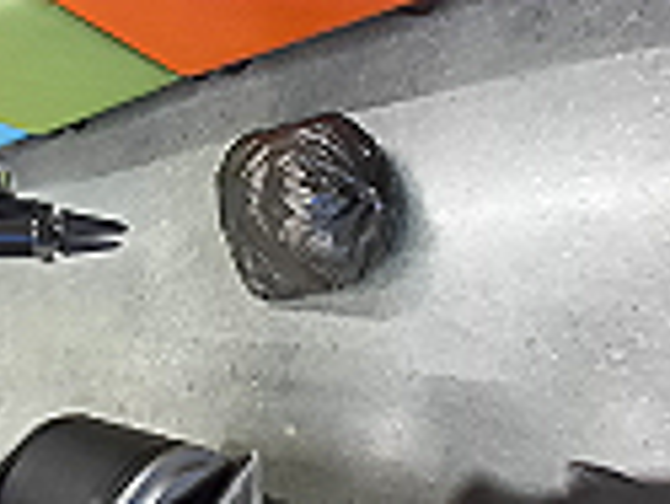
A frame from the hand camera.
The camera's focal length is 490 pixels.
> Range to the floor at (x=538, y=281)? Reply in plain English.
Approximately 689 millimeters.
> Range to pixel (x=45, y=168)? Reply in plain English.
Approximately 1494 millimeters.
> Range to pixel (x=533, y=131)? Reply in plain English.
Approximately 730 millimeters.
> Range to pixel (x=131, y=356)? Reply in plain English.
Approximately 1118 millimeters.
> Range to pixel (x=667, y=222)? Reply in plain English.
Approximately 622 millimeters.
> Range to pixel (x=608, y=442)? Reply in plain English.
Approximately 609 millimeters.
